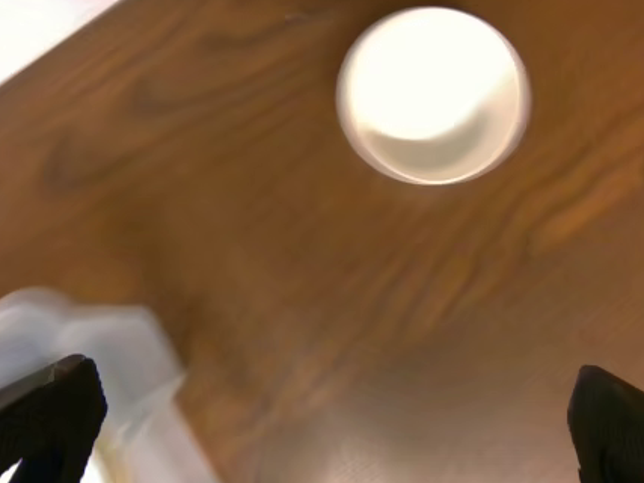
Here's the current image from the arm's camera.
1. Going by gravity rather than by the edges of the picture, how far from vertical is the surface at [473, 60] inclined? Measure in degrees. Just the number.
37
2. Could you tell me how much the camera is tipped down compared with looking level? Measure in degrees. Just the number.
85
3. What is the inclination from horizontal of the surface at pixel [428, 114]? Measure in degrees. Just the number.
2
